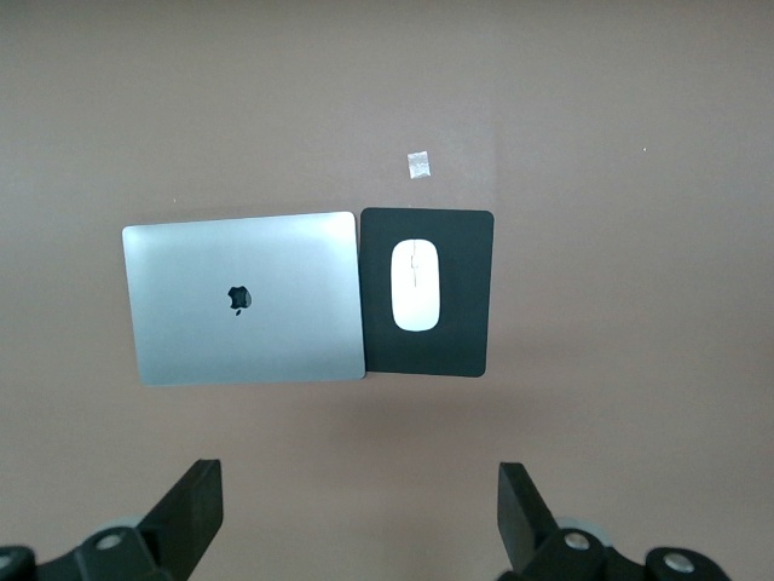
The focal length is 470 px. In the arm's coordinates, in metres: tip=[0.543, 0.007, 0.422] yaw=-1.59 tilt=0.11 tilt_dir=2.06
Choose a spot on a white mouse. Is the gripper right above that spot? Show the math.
White mouse: at (415, 283)
Going straight down, the gripper lands at: (414, 297)
Gap right in the picture ≈ 0.001 m
Gap up in the picture ≈ 0.017 m
Picture right, in the arm's axes = (cos(yaw), sin(yaw)) = (cos(-1.59), sin(-1.59)) = (-0.019, -1.000)
Picture up, in the arm's axes = (-sin(yaw), cos(yaw)) = (1.000, -0.019)
Move = gap right × picture right + gap up × picture up = 0.001 × (-0.019, -1.000) + 0.017 × (1.000, -0.019) = (0.017, -0.001) m
Target = tip + move = (0.543, 0.007) + (0.017, -0.001) = (0.560, 0.006) m
Length of the move = √(0.017² + (-0.001)²) = 0.017 m
Lined up (within 0.02 m)? 0.017 < 0.02, so yes
